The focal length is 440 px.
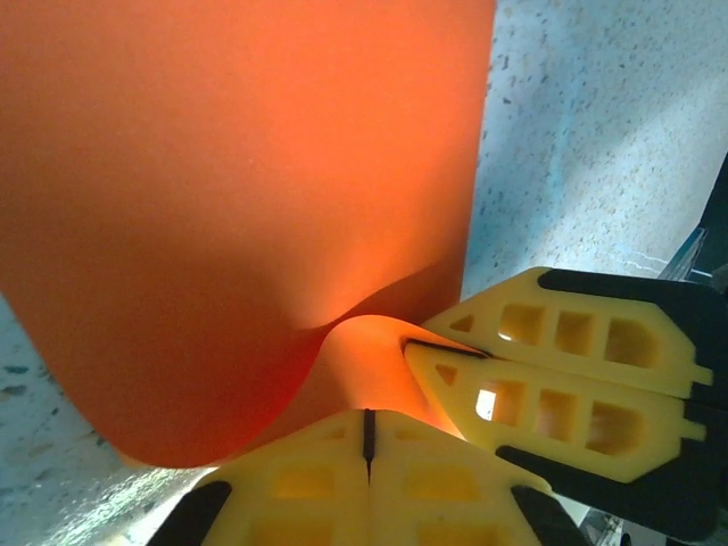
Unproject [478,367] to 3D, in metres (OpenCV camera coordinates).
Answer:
(0.028, 0.023, 0.107)

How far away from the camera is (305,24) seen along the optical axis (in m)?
0.070

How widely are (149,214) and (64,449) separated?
38mm

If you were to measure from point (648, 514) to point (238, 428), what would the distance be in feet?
0.269

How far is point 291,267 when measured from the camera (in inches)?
3.38

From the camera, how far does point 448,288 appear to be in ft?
0.437

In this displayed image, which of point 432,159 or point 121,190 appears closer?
point 121,190

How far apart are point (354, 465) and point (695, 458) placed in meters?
0.069

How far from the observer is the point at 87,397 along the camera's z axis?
66 mm

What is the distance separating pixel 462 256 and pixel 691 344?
0.059 m

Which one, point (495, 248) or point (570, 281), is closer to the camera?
point (570, 281)

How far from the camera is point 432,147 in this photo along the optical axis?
0.104m

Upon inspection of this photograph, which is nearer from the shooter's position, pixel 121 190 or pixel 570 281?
pixel 121 190

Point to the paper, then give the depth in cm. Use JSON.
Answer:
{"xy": [250, 205], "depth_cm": 7.4}

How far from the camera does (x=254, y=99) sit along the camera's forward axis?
2.68 inches

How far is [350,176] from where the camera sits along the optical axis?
0.089m

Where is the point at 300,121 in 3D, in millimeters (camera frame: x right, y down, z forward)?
(-11, -26, 75)

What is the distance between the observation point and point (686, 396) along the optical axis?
0.295 feet
